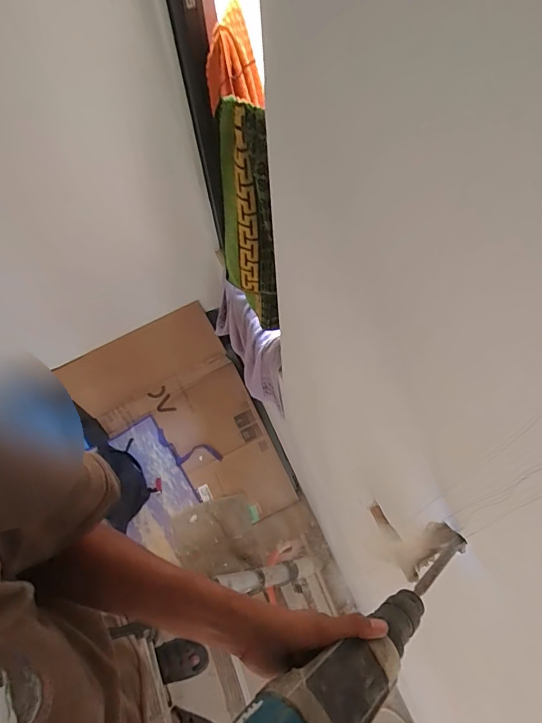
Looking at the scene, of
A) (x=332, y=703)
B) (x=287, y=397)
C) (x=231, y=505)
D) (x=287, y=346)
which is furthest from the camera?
(x=231, y=505)

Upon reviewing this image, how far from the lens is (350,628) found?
365 millimetres

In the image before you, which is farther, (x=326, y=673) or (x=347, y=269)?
(x=347, y=269)

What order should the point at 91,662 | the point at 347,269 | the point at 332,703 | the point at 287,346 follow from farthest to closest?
the point at 287,346 → the point at 347,269 → the point at 91,662 → the point at 332,703

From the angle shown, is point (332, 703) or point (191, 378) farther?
point (191, 378)

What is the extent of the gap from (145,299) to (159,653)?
1.48m

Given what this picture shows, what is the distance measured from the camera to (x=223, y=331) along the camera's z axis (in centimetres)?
191.2

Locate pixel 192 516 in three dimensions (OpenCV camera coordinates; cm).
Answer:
(-38.8, 78.4, 203.6)

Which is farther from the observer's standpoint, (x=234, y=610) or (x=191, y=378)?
(x=191, y=378)

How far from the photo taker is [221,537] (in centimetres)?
201.6

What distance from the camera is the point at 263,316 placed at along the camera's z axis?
1374 mm

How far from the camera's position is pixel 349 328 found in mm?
1153

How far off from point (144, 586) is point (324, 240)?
2.752ft

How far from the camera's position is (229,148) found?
3.107ft

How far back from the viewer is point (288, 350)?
1.37 meters

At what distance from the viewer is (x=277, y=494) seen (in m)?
2.04

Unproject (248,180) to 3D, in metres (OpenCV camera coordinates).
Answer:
(-0.045, -0.379, 0.955)

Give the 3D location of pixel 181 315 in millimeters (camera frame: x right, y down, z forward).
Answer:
(-432, -206, 2111)

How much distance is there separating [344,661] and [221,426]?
1.92 metres

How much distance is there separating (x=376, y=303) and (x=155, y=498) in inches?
60.53

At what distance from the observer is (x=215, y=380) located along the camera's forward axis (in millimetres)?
2238

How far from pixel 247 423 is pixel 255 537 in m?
0.58

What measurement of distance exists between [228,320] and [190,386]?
606 millimetres
